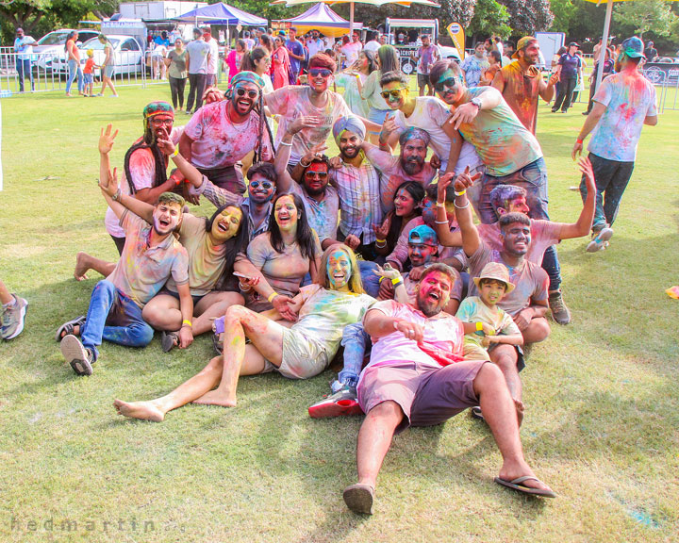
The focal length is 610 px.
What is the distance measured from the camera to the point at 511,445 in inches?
121

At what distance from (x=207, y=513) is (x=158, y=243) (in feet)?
7.65

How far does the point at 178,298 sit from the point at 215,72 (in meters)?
12.4

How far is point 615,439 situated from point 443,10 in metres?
41.1

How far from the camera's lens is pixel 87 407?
369 cm

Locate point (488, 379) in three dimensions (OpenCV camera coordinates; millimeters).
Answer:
(784, 570, 3203)

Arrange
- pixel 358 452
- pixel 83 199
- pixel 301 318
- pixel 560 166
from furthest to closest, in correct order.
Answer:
pixel 560 166, pixel 83 199, pixel 301 318, pixel 358 452

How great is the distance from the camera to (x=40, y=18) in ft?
125

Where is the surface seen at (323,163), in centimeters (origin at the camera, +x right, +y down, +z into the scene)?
(-14, -97, 543)

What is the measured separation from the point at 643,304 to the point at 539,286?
59.6 inches

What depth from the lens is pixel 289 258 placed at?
479cm

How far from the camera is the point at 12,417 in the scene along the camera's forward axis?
11.7 feet

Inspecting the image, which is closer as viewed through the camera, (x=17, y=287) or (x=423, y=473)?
(x=423, y=473)

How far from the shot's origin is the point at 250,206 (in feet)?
17.4

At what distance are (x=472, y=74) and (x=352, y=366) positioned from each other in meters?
13.9

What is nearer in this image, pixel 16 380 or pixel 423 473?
pixel 423 473

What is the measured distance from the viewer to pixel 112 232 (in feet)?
17.8

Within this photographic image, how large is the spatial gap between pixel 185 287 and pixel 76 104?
15415mm

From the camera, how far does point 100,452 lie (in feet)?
10.8

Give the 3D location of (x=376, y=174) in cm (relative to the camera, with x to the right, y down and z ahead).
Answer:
(35, -90, 563)

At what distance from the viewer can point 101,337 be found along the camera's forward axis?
14.0 ft

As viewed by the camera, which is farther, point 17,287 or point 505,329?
point 17,287

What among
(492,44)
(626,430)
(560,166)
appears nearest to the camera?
(626,430)
